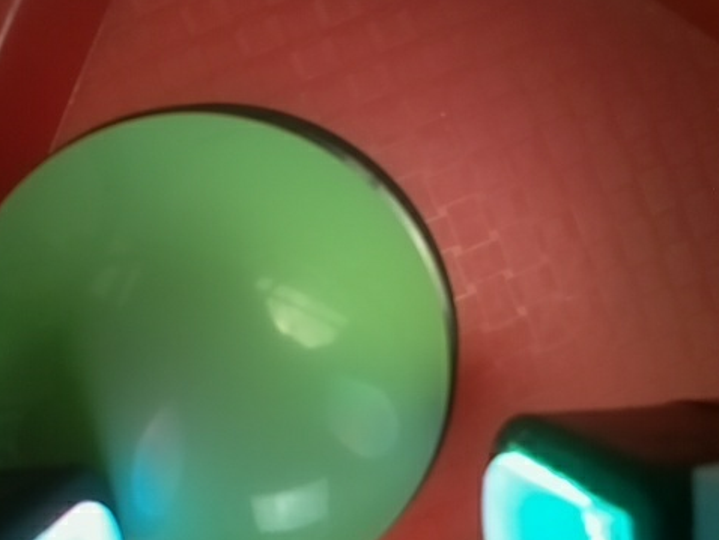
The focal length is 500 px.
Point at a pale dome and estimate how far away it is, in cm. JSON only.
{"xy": [205, 354], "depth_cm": 6.4}
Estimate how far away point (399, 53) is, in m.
0.094
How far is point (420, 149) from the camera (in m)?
0.095
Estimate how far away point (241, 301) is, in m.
0.064
